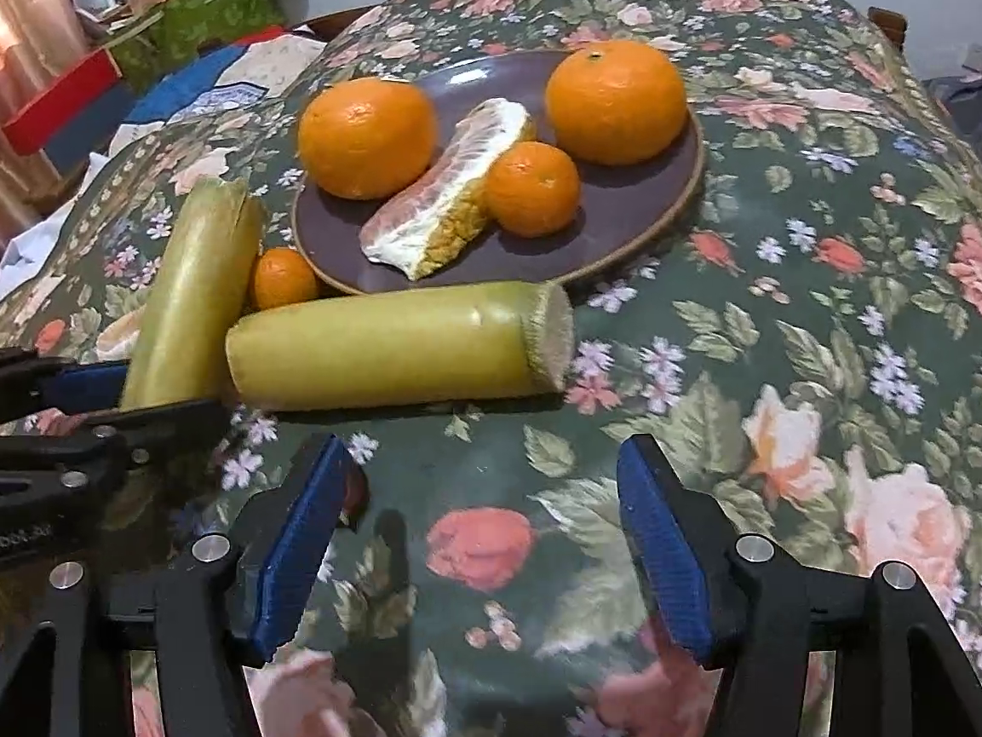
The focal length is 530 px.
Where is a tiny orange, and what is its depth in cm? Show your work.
Pixel: (534, 180)
Endpoints: (532, 141), (532, 237)
Size in pixels = 237 - 141 = 96 px
Physical size ≈ 3.6 cm
Distance = focal length × physical size / size in pixels = 530 × 3.6 / 96 = 19.9 cm
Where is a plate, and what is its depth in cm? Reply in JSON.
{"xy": [628, 206], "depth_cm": 20.3}
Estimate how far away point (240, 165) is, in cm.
29.7
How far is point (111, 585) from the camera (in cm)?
6.1
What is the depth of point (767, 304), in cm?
16.3
